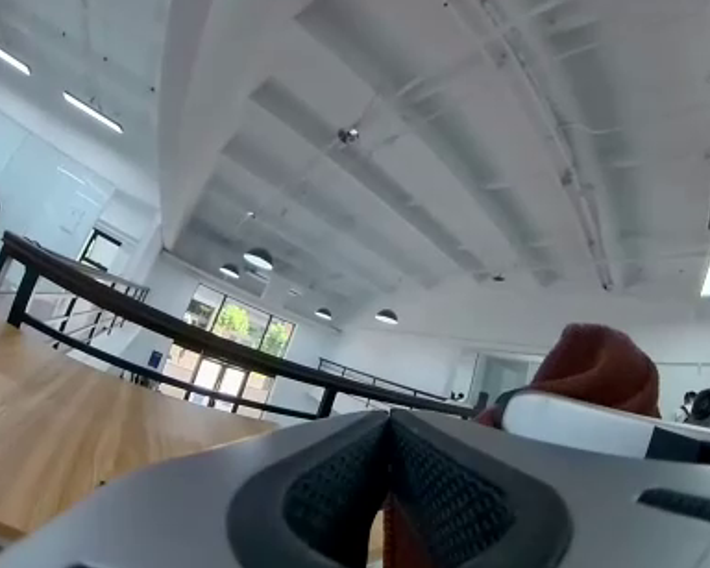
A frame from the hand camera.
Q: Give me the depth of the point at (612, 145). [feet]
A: ~6.2 ft
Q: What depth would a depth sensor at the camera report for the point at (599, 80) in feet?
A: ~4.8 ft
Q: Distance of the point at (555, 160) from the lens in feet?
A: ~7.8 ft
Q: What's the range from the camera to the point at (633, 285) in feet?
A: ~11.9 ft
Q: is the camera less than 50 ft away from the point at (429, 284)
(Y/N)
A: Y
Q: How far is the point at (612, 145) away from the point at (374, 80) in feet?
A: ~8.2 ft
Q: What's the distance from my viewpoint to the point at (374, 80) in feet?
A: ~8.1 ft
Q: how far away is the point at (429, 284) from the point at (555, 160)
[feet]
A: ~15.4 ft
